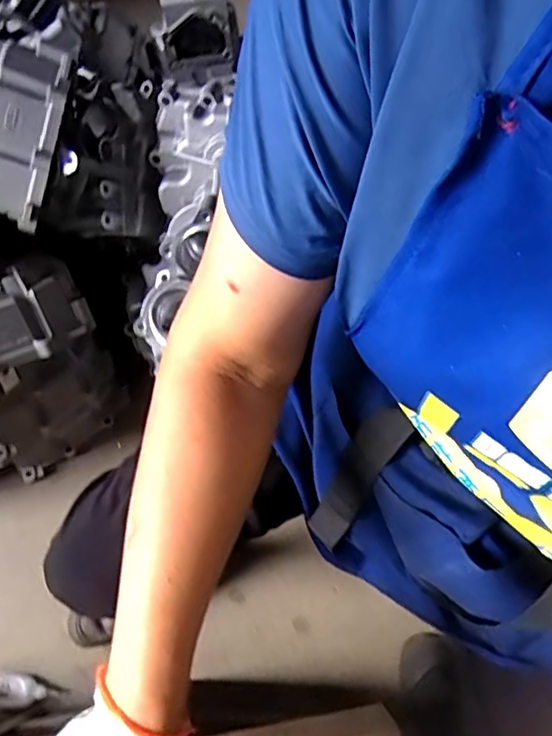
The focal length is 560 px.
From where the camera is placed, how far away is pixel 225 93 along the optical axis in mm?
702

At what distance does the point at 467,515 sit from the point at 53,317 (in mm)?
569

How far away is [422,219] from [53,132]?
1.986 ft

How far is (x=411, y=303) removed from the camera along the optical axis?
0.847 feet

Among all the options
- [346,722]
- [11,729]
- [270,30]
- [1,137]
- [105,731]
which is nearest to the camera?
[270,30]

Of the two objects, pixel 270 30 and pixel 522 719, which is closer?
pixel 270 30

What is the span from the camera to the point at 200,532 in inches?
12.90

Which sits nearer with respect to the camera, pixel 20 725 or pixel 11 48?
pixel 11 48

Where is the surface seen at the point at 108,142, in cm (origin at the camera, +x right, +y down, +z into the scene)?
(-23.1, -31.0, 77.0)

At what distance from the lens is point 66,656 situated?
0.880 m

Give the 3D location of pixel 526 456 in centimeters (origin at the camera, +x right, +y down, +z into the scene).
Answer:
(11.4, 4.0, 25.8)

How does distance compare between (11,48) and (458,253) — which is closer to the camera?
(458,253)

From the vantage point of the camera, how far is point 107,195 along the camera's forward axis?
0.759 metres

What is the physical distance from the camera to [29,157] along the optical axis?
2.204 feet

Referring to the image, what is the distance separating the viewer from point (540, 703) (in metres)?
0.570

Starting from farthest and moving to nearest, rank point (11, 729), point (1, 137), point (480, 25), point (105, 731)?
point (11, 729)
point (1, 137)
point (105, 731)
point (480, 25)

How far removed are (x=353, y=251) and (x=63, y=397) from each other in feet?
2.233

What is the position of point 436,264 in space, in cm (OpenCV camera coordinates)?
(6.8, -4.4, 23.8)

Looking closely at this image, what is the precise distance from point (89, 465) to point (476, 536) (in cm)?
76.9

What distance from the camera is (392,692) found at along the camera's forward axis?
2.865 feet

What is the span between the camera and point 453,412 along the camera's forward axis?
0.908 feet

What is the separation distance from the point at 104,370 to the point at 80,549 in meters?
0.475

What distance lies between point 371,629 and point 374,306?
77.6cm
